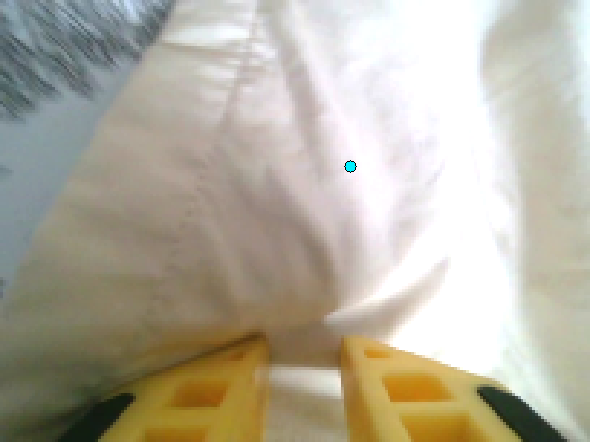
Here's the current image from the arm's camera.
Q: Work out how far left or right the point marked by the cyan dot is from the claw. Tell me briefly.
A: Estimate: 1.6 cm to the right.
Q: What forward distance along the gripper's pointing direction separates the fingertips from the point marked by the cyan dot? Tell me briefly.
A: Looks like 4.8 cm.
